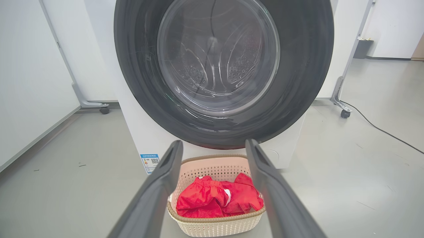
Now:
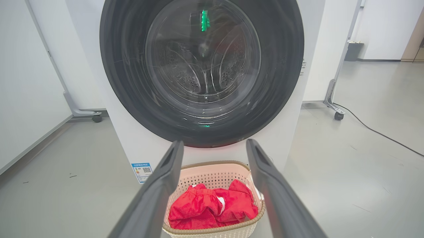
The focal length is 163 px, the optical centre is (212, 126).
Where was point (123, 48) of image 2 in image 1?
[136, 41]
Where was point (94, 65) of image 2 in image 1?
[107, 57]
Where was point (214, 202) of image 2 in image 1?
[220, 194]
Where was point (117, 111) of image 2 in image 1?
[129, 102]
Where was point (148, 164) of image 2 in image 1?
[156, 155]
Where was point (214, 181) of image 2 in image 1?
[220, 173]
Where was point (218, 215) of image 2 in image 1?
[224, 206]
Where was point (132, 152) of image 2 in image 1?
[142, 143]
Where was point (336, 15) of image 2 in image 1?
[347, 11]
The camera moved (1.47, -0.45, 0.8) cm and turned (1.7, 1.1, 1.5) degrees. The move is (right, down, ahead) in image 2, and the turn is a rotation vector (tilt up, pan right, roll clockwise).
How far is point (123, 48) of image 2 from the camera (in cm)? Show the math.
Match in image 1: (136, 41)
Lens distortion: small
Corrected for the turn = (136, 41) rotated by (-1.7, -1.1, -1.5) degrees = (131, 48)
Shift in x = 131 - 123 = 8 px, too small to triangulate
Estimated depth ~ 37.7 cm
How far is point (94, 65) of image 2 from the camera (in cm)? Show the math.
Match in image 1: (107, 57)
Lens distortion: small
Corrected for the turn = (107, 57) rotated by (-1.7, -1.1, -1.5) degrees = (102, 65)
Shift in x = 102 - 94 = 8 px, too small to triangulate
Estimated depth ~ 40.2 cm
